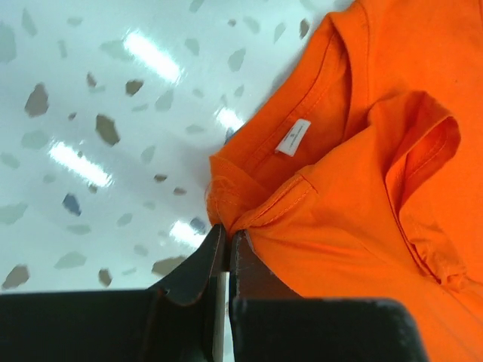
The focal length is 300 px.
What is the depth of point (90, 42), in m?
0.181
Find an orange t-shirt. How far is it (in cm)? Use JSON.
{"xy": [371, 214], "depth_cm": 22.5}
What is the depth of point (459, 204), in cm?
26.0
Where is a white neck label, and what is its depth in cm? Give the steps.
Location: (289, 145)
Edges: (284, 152), (302, 119)
Apparent span = √((302 - 284)² + (152 - 119)²) = 38 px
Real span ≈ 2.8 cm
Depth = focal length × real span / apparent span = 300 × 2.8 / 38 = 22.1 cm
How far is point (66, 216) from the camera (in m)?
0.198
